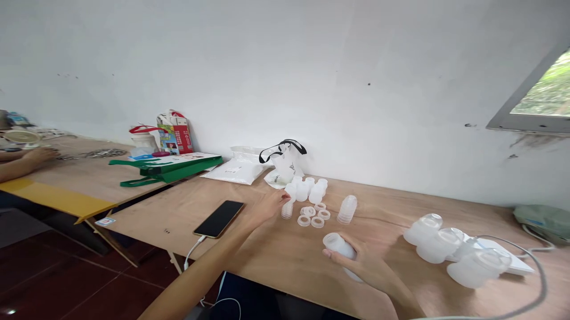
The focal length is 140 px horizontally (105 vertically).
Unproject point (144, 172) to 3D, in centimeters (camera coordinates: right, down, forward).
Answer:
(-70.5, 7.3, 69.2)

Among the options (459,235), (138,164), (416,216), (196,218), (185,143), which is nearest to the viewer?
(459,235)

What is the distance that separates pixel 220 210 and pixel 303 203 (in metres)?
0.301

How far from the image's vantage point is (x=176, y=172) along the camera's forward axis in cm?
66.8

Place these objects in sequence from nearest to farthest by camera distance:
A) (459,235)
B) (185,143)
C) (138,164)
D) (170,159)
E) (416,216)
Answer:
(459,235), (416,216), (138,164), (170,159), (185,143)

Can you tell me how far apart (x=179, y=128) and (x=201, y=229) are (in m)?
0.767

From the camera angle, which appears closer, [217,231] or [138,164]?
[217,231]

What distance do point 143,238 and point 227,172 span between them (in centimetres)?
39.3

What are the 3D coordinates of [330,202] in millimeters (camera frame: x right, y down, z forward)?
(175, 226, 598)

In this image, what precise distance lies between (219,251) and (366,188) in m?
0.694

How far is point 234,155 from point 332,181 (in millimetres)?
636

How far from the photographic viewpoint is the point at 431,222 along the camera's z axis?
386mm

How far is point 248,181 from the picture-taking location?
65.4 centimetres

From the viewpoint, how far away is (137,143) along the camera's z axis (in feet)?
2.680

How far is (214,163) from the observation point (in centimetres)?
87.7

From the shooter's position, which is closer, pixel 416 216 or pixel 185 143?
pixel 416 216

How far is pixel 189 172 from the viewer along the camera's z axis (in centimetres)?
72.7

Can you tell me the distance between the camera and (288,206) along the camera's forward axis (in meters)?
0.477

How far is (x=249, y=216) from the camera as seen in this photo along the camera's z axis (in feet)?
1.085

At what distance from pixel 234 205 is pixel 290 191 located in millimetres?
215

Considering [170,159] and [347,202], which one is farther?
[170,159]

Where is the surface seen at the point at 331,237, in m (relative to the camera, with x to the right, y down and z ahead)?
(0.092, 0.218, 0.307)

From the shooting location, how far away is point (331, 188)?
28.23 inches
